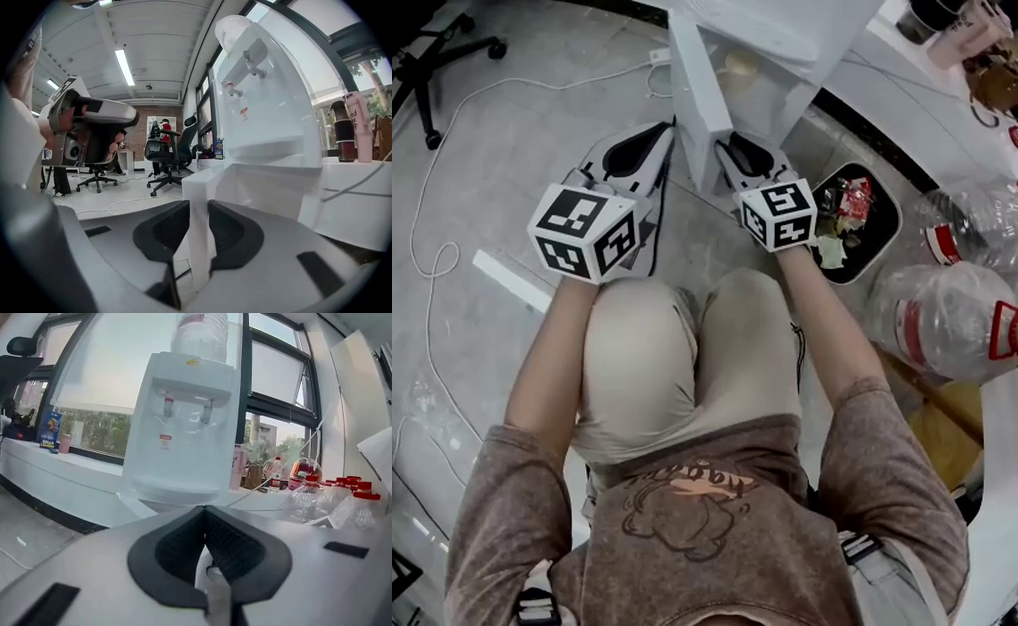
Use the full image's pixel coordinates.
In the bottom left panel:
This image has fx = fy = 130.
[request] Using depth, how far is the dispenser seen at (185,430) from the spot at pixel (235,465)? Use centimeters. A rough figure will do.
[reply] A string stretched from the dispenser seen at (185,430) to the spot at pixel (235,465) would measure 45 cm.
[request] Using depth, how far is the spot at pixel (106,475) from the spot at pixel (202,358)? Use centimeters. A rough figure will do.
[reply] A string stretched from the spot at pixel (106,475) to the spot at pixel (202,358) would measure 64 cm.
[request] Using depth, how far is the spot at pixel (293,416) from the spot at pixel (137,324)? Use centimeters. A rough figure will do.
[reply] A string stretched from the spot at pixel (293,416) to the spot at pixel (137,324) would measure 176 cm.
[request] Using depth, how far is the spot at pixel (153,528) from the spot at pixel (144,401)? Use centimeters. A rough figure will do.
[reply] A string stretched from the spot at pixel (153,528) to the spot at pixel (144,401) would measure 36 cm.
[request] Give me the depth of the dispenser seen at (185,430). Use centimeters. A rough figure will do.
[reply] The z-distance from the camera to the dispenser seen at (185,430) is 38 cm.
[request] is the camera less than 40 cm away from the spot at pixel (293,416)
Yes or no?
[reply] no
